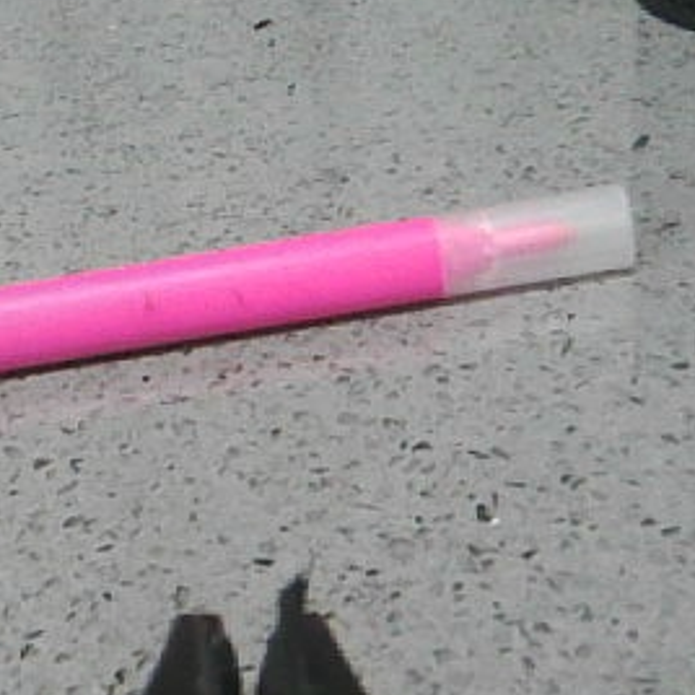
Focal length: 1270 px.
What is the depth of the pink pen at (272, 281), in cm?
22.4
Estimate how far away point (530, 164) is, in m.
0.273
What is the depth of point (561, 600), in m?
0.174
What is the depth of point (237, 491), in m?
0.202
